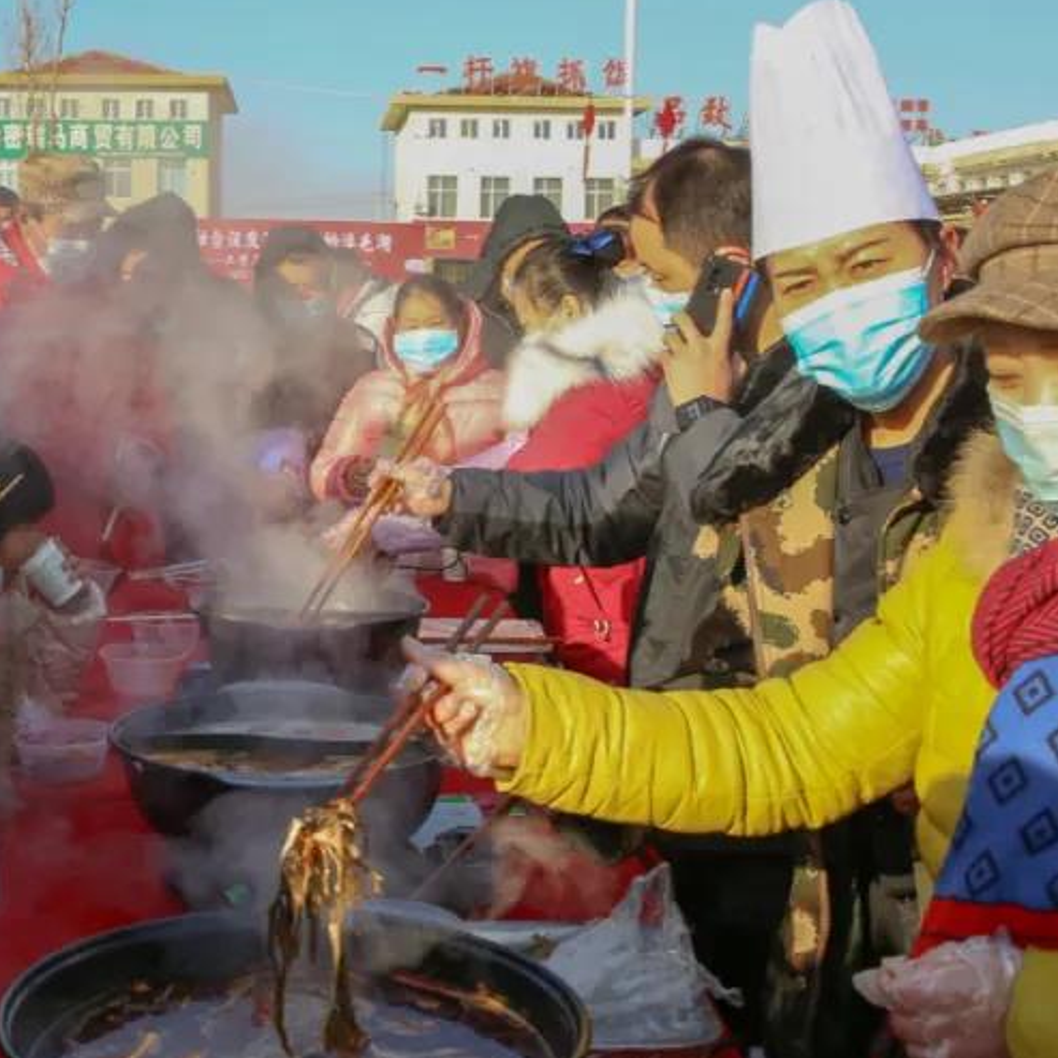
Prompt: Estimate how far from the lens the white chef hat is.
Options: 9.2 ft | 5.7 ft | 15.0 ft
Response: 5.7 ft

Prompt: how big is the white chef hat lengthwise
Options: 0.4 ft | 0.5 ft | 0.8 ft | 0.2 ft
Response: 0.8 ft

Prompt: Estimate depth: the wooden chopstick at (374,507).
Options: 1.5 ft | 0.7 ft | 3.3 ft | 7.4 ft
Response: 7.4 ft

